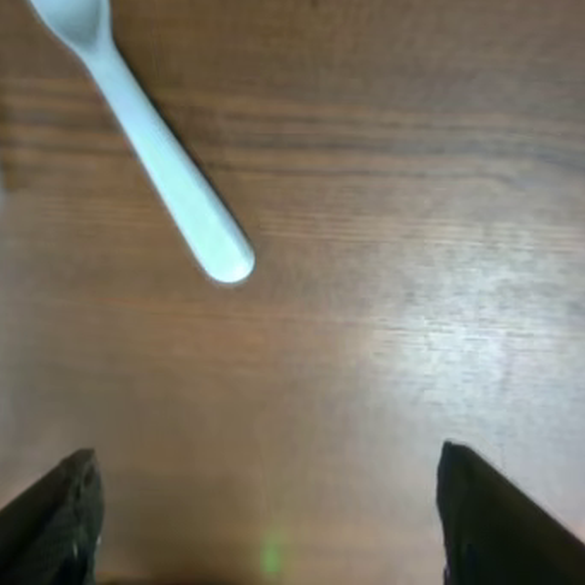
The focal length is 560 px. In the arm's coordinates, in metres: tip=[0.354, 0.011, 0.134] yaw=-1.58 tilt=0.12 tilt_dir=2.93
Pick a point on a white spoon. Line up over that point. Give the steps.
White spoon: at (86, 14)
Spot straight below the gripper: (266, 176)
Error right in the picture ≈ -0.061 m
Error up in the picture ≈ 0.058 m
Picture right, in the arm's axes = (cos(yaw), sin(yaw)) = (cos(-1.58), sin(-1.58)) = (-0.009, -1.000)
Picture up, in the arm's axes = (-sin(yaw), cos(yaw)) = (1.000, -0.009)
Move = error right * picture right + error up * picture up = -0.061 * (-0.009, -1.000) + 0.058 * (1.000, -0.009) = (0.059, 0.060) m
Target = tip + move = (0.354, 0.011) + (0.059, 0.060) = (0.413, 0.071) m
Length of the move = sqrt(0.059^2 + 0.060^2) = 0.084 m
Lined up before moving (within 0.02 m)? 0.084 >= 0.02, so no
